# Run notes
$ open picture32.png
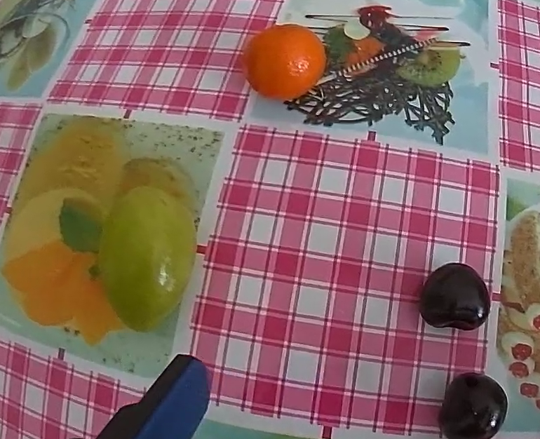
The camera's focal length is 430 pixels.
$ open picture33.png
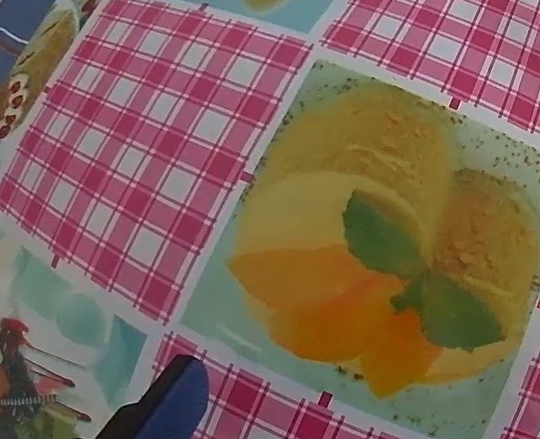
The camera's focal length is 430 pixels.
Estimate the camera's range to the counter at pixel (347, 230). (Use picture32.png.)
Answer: Depth: 177 millimetres.
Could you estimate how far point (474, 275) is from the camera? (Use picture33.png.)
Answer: The camera is 134 millimetres from point (474, 275).
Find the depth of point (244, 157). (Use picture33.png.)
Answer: It's 162 millimetres away.
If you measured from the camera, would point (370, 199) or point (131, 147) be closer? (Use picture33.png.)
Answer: That's point (370, 199).
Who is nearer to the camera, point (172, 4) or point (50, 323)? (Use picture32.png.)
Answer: Closer: point (50, 323)
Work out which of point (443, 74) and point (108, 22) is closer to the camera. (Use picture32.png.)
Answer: It looks like point (443, 74) is nearer.
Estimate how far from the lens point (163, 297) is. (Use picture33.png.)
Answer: Around 154 millimetres.
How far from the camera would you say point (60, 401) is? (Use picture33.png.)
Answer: I'd say 153 millimetres.
